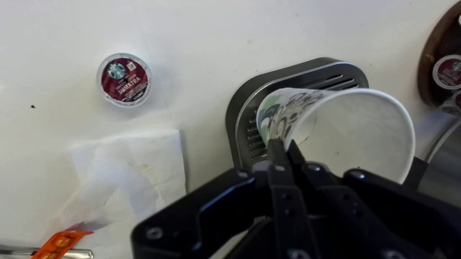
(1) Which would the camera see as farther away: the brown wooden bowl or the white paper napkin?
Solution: the brown wooden bowl
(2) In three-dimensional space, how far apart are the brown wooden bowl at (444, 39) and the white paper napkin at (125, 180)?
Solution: roughly 0.503 m
